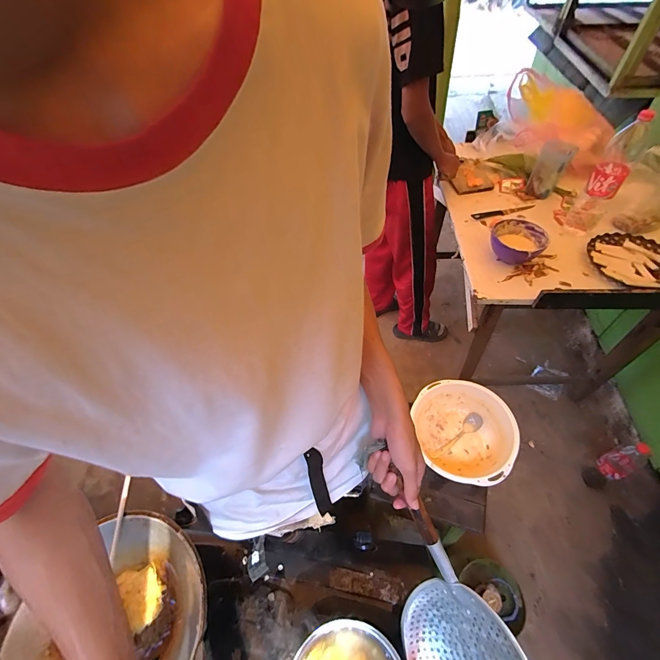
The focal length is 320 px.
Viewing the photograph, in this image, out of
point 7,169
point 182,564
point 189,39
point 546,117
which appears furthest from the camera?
point 546,117

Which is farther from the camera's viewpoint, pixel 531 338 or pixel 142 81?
pixel 531 338

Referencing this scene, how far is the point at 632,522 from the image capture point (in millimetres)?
1129

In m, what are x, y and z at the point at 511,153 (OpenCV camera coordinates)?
(0.666, -0.638, 1.196)

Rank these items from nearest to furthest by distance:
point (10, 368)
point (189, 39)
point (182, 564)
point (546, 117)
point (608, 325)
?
point (189, 39), point (10, 368), point (182, 564), point (546, 117), point (608, 325)

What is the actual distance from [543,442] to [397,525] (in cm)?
73.0

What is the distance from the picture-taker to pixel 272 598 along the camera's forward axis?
0.596 meters

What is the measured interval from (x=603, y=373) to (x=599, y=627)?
0.876 metres

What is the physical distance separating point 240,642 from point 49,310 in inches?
27.52

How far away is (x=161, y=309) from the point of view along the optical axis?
20.7 cm

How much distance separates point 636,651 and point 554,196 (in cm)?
148.7

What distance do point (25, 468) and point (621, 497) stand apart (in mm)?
1726

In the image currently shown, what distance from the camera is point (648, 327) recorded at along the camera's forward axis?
1007mm

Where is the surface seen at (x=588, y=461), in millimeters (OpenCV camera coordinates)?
(1079, 553, 1286)

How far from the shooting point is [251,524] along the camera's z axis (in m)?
0.448

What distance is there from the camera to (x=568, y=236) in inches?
38.81

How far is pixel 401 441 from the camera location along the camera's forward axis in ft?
1.392

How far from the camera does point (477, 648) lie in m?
0.445

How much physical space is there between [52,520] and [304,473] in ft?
0.879

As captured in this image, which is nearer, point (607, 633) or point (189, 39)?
point (189, 39)

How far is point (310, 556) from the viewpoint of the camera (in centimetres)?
64.5

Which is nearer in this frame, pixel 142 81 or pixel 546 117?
pixel 142 81

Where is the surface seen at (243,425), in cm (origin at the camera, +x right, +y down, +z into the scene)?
(-7.8, 8.9, 29.7)
